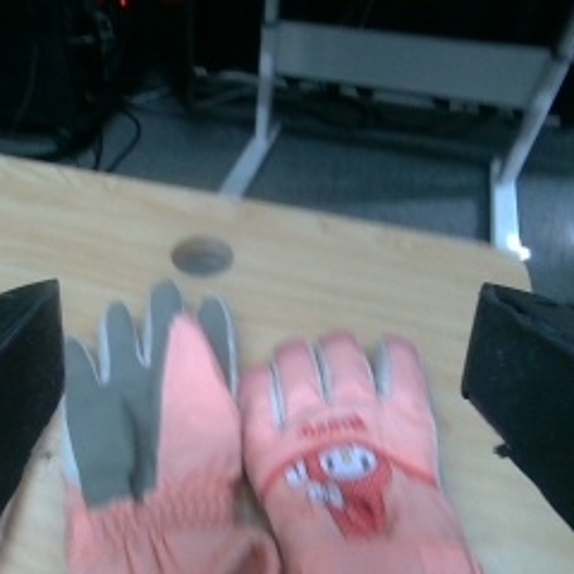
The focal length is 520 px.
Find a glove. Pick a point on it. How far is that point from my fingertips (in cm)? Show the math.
Where the fingertips would meet: pixel (253, 316), depth ≈ 11.2 cm
Glove: pixel (340, 450), depth ≈ 24.8 cm
Ahead = object depth - fingertip depth = 24.8 - 11.2 = 13.6 cm
Right of the fingertips ≈ 5.3 cm
Down from the fingertips ≈ 7.2 cm
Total distance = √(ahead² + right² + down²) = √(13.6² + 5.3² + 7.2²) = 16.3 cm
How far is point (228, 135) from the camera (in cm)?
178.7
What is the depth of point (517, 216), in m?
1.471
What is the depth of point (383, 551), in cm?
21.2
